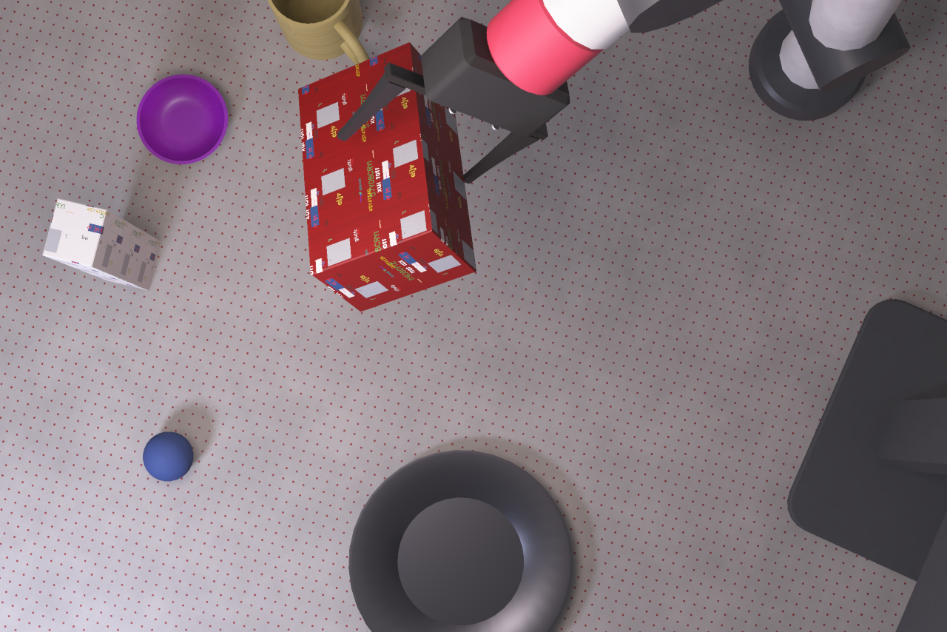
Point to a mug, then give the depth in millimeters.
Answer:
(324, 32), 1137 millimeters

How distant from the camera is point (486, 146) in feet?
3.969

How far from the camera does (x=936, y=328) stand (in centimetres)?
118.7

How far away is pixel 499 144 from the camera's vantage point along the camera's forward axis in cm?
89.7

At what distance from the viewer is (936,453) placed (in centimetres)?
103.2

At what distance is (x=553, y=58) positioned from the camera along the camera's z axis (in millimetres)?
777

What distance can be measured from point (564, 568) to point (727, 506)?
154 mm

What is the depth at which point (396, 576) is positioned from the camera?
117.4 cm

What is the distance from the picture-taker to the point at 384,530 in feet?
3.845

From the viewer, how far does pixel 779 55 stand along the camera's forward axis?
1181 millimetres

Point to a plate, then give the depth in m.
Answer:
[460,549], 1.177 m

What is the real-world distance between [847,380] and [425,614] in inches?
16.59

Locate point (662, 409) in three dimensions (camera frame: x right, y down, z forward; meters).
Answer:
(0.166, 0.082, 1.191)

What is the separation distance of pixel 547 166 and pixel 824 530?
0.400m

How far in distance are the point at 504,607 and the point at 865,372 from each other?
376 millimetres

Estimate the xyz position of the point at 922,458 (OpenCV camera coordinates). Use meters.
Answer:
(0.351, 0.111, 1.056)
